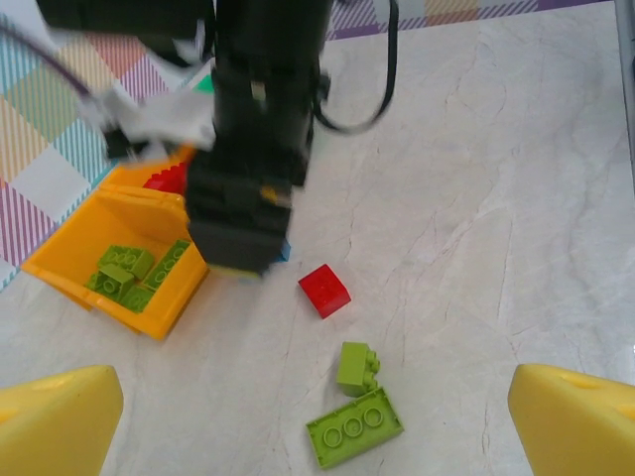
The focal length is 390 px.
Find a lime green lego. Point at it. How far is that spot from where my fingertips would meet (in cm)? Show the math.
Where the fingertips would meet: pixel (315, 386), depth ≈ 9.3 cm
Lime green lego: pixel (364, 423), depth ≈ 27.5 cm
Forward = object depth - fingertip depth = 27.5 - 9.3 = 18.2 cm
Right of the fingertips ≈ 3.7 cm
Down from the fingertips ≈ 9.6 cm
Straight-line distance = sqrt(forward^2 + right^2 + down^2) = sqrt(18.2^2 + 3.7^2 + 9.6^2) = 20.9 cm
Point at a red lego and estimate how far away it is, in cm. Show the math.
Position in the image: (322, 288)
Opposite edges: (313, 272), (338, 309)
Size in pixels = sqrt((338 - 313)^2 + (309 - 272)^2) = 45 px
Physical size ≈ 4.1 cm
Depth = focal length * physical size / size in pixels = 390 * 4.1 / 45 = 35.5 cm
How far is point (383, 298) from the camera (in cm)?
34.2
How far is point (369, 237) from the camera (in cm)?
39.1
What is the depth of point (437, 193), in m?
0.400
